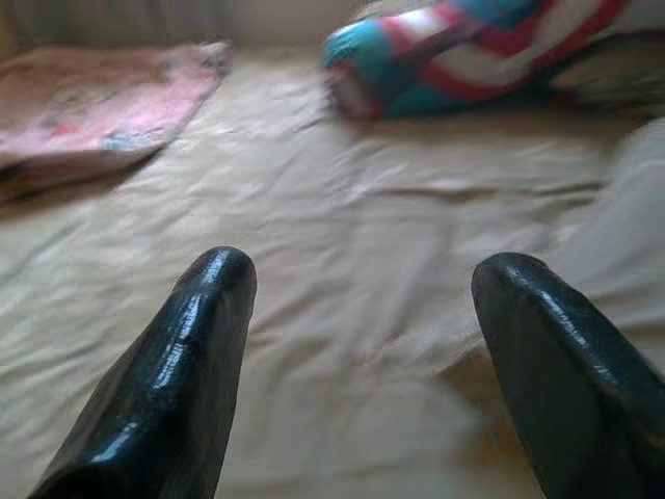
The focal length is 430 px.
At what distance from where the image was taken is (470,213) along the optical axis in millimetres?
637

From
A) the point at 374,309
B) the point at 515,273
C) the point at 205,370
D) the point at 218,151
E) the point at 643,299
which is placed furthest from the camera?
the point at 218,151

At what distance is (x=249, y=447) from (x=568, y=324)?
37.0 cm

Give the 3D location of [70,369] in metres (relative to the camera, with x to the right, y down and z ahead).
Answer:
(-0.295, 0.133, 0.451)

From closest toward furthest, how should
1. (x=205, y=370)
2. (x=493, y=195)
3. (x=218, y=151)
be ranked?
(x=205, y=370) < (x=493, y=195) < (x=218, y=151)

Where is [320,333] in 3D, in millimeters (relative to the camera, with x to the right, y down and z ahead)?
(-18, 95, 470)

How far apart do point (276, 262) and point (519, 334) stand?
0.504 m

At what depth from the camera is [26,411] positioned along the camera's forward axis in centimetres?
41.5

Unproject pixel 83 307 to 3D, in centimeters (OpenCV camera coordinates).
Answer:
(-32.4, 7.4, 52.2)

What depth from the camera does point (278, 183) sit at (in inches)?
28.82

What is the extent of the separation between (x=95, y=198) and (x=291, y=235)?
0.383 meters

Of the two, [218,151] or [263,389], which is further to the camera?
[218,151]

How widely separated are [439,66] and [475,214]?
359 mm

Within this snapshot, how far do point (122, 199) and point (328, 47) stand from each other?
0.519 metres

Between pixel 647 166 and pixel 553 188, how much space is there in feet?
0.467

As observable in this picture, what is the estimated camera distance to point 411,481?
0.348 m

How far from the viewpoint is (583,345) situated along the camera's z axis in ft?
0.211

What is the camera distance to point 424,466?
35.6 centimetres

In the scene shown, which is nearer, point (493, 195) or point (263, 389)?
point (263, 389)

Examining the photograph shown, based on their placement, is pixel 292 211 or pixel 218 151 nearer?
pixel 292 211

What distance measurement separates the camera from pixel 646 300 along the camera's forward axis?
34.7 centimetres

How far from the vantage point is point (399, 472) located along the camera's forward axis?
0.354 meters

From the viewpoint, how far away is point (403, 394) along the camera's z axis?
40.8cm
